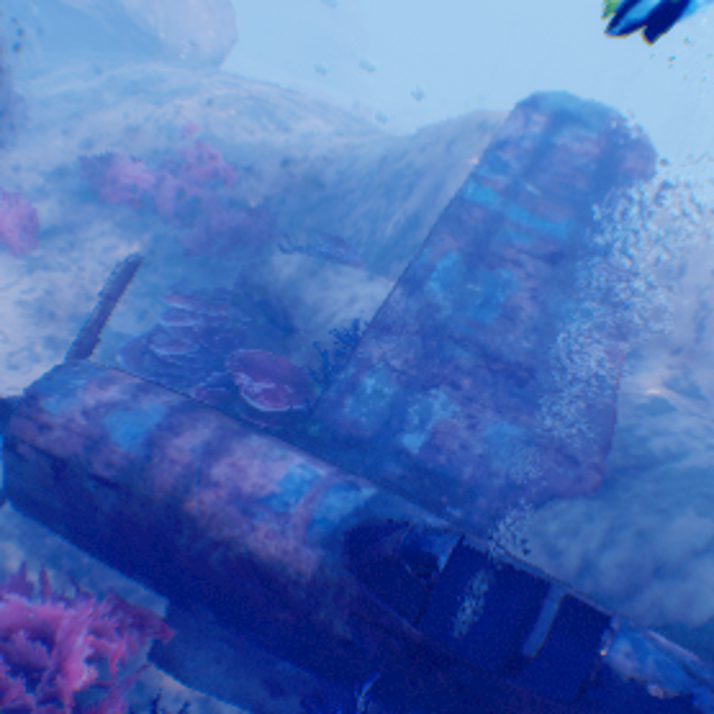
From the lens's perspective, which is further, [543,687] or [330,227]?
[330,227]

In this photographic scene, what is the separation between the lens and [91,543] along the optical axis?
649 cm

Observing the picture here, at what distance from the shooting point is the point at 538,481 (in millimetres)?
7182

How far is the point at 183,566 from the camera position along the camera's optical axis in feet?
19.6

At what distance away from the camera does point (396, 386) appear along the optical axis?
777 centimetres

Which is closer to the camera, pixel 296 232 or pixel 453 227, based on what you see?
pixel 453 227

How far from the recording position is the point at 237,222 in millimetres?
12527

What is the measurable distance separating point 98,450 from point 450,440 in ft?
9.91

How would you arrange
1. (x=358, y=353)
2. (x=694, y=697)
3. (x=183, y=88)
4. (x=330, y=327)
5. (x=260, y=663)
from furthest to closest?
(x=183, y=88) → (x=330, y=327) → (x=358, y=353) → (x=260, y=663) → (x=694, y=697)

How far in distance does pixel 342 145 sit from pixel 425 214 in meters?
3.44

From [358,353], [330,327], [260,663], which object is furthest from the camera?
[330,327]

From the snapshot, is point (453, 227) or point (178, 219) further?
point (178, 219)

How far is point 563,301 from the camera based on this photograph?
8.25 m

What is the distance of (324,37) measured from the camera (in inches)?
1717

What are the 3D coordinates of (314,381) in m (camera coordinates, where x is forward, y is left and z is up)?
(8.45, 0.40, -0.26)

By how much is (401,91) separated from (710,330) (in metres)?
54.1

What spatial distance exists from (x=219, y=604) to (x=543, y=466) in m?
3.07

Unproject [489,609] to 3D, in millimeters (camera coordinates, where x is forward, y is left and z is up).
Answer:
(5775, -960, -1812)

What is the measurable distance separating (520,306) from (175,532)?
4.13 metres

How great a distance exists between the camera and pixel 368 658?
5457mm

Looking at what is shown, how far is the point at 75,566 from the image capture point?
6.98m

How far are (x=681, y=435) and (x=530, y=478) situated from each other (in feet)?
5.76

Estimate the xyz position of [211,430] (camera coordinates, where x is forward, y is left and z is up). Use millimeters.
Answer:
(6276, 1072, -561)
